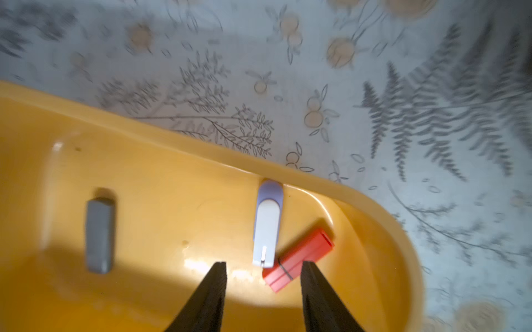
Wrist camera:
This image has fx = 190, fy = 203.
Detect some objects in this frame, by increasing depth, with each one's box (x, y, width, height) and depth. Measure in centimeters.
- red block: [262, 229, 72, 64], 13.5 cm
- dark gray block: [85, 198, 31, 76], 13.8 cm

